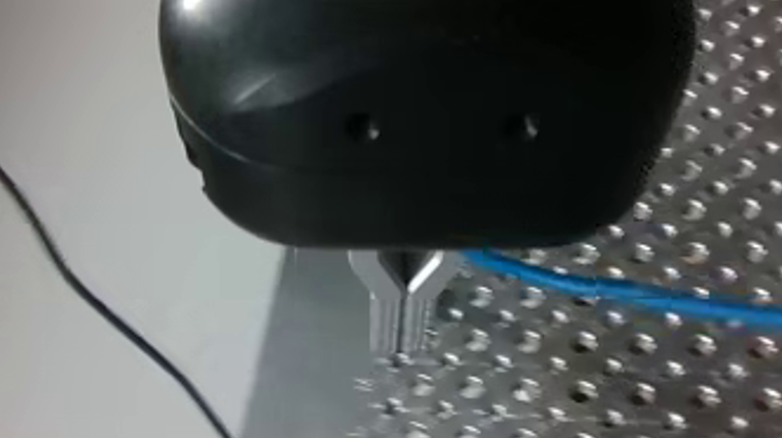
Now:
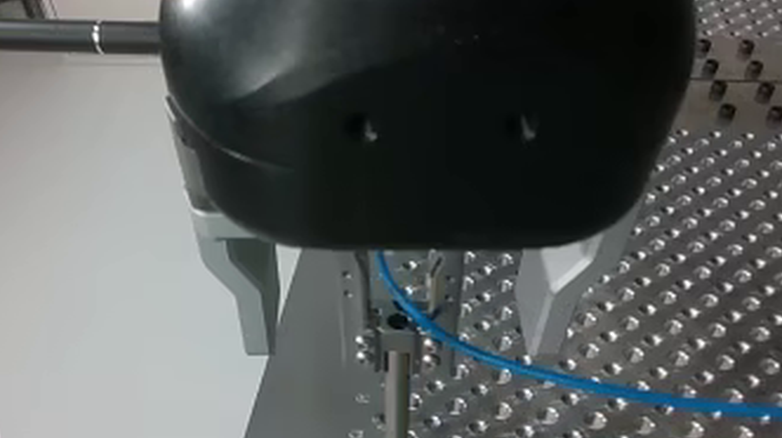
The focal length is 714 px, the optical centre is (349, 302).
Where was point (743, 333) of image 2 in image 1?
out of view
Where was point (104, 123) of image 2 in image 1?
out of view
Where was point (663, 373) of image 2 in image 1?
[712, 111]
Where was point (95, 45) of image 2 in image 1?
out of view
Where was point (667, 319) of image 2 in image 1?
[722, 51]
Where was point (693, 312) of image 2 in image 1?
[754, 38]
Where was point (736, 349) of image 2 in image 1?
out of view
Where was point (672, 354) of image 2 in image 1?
[725, 89]
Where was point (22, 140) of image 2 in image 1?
out of view
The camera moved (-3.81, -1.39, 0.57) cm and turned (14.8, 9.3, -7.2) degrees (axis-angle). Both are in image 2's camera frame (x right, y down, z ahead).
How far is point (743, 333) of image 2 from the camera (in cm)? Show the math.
Match in image 1: out of view, so can't triangulate
Depth ≈ 34.4 cm
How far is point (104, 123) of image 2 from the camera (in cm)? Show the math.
Match in image 1: out of view, so can't triangulate
Depth ≈ 177.0 cm
